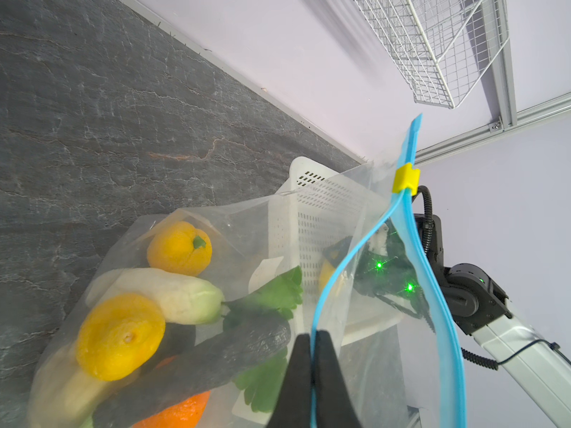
Query: How do point (70,132) and the lemon at (120,335) compare, which is closer to the camera?
Result: The lemon at (120,335)
Query: Please tell me the depth of point (97,82) as seen from the camera.
Result: 30.5 centimeters
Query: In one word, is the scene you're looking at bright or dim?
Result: Bright
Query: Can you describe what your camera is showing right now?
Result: A clear plastic bag with a blue edge holds what look like toy or real fruits and vegetables on a dark grey surface, with a white plastic basket and a robot arm behind it.
Query: Between point (70,132) and the lemon at (120,335), what's the distance?
Result: 21.5 centimeters
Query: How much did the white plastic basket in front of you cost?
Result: I can't tell what the basket cost from this picture.
